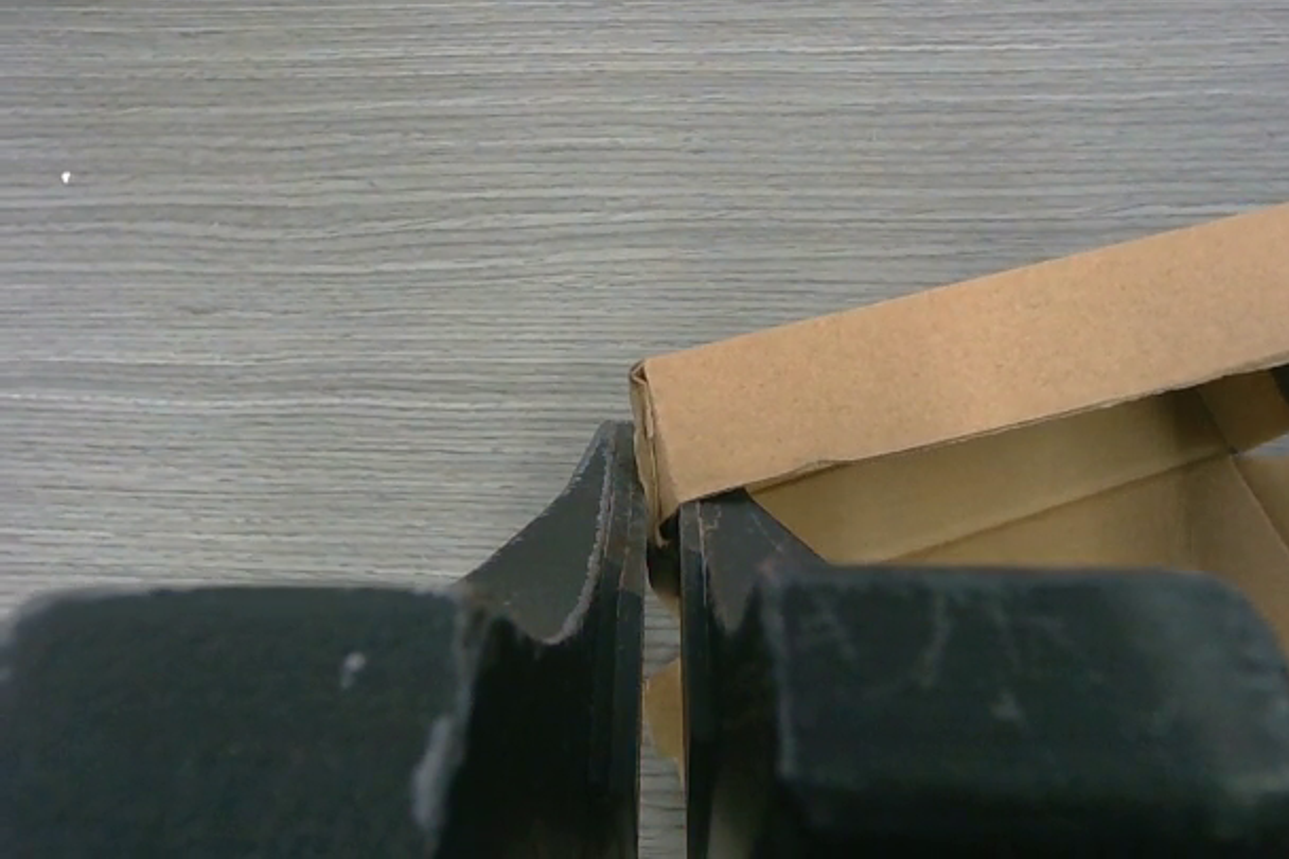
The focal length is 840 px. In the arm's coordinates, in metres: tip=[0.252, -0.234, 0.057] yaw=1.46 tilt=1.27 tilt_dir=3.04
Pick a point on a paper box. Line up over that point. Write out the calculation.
Paper box: at (1063, 412)
Spot straight below the gripper: (661, 456)
Gap right in the image: about 0.053 m
Gap up in the image: about -0.007 m, ignoring height (the point only appears above the landing spot because of the viewpoint)
Image right, in the arm's axes = (cos(yaw), sin(yaw)) = (cos(1.46), sin(1.46)) = (0.111, 0.994)
Image up, in the arm's axes = (-sin(yaw), cos(yaw)) = (-0.994, 0.111)
Move = gap right * image right + gap up * image up = 0.053 * (0.111, 0.994) + (-0.007) * (-0.994, 0.111) = (0.013, 0.052) m
Target = tip + move = (0.252, -0.234) + (0.013, 0.052) = (0.265, -0.182) m
Length of the move = sqrt(0.013^2 + 0.052^2) = 0.054 m
Lined up to begin with (within 0.02 m)? 0.054 >= 0.02, so no
